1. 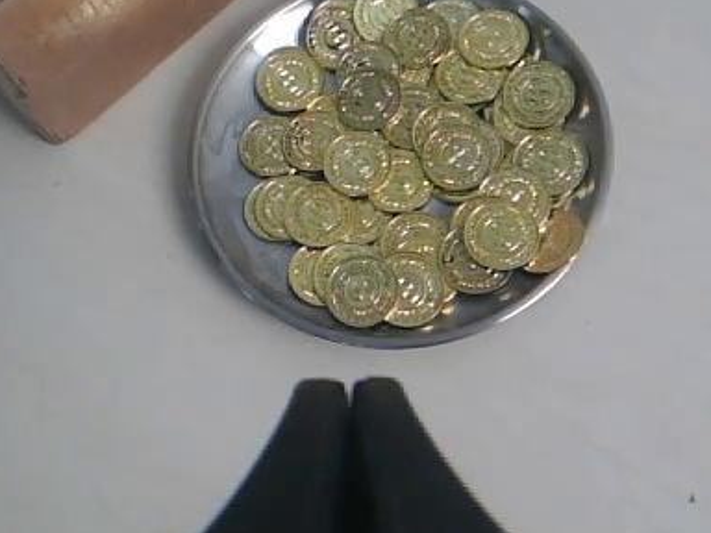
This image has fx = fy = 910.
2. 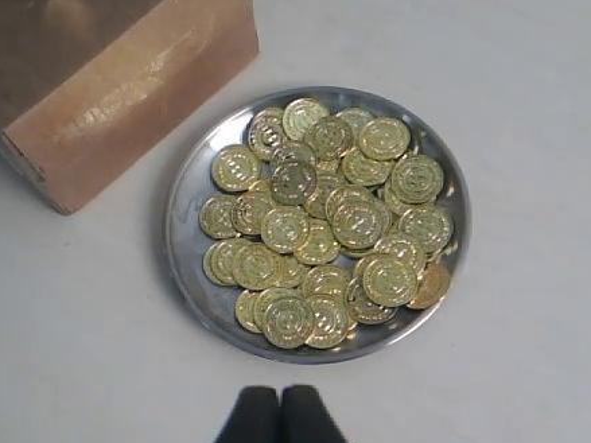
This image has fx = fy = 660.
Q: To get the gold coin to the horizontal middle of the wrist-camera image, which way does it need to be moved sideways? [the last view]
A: Left.
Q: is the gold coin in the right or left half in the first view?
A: Right.
